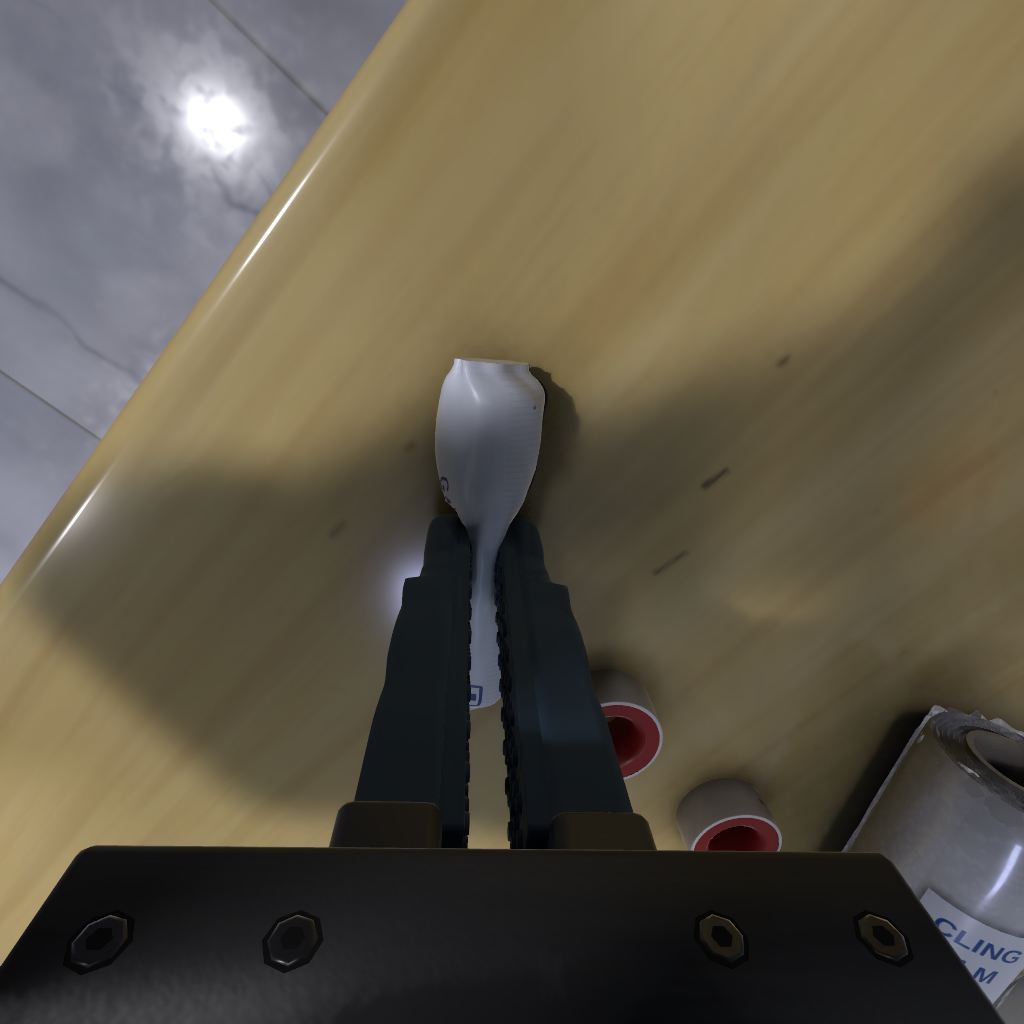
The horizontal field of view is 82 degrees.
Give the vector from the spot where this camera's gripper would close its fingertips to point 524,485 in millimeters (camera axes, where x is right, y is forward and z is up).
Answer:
(12, -22, 16)

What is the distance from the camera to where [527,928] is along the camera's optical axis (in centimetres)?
5.1

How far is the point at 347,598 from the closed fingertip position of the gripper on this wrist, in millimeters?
47

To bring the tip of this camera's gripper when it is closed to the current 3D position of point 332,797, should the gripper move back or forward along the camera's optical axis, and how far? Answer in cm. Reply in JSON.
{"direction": "forward", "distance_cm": 4.2}

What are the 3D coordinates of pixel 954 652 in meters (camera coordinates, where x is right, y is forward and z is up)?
(0.152, 0.201, -0.048)

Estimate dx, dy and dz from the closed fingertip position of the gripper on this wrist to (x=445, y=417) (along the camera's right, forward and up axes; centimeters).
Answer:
(-0.7, -2.8, 3.2)

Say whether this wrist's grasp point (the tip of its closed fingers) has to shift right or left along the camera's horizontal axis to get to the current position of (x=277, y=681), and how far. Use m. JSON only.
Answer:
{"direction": "left", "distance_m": 0.067}

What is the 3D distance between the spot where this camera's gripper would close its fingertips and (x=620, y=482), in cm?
4.4

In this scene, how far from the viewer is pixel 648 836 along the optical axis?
71mm

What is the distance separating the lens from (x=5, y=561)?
1014 millimetres

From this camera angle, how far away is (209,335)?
148 mm

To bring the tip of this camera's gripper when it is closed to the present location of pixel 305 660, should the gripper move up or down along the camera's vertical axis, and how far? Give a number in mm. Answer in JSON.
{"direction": "down", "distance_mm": 38}

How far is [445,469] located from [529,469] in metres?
0.021

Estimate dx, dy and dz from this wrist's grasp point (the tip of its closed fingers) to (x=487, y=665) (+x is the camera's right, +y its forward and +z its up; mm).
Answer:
(2, -7, -33)

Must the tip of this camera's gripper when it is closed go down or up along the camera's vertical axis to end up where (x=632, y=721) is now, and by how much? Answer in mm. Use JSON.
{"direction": "down", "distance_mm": 57}

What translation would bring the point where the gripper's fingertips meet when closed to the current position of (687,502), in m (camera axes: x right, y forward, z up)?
(0.060, 0.006, 0.012)

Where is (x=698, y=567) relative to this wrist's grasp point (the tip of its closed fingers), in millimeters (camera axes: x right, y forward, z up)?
(66, 15, -8)

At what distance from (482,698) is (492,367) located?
91 millimetres

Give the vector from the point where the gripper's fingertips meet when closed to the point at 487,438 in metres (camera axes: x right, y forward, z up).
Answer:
(0.003, -0.031, 0.026)
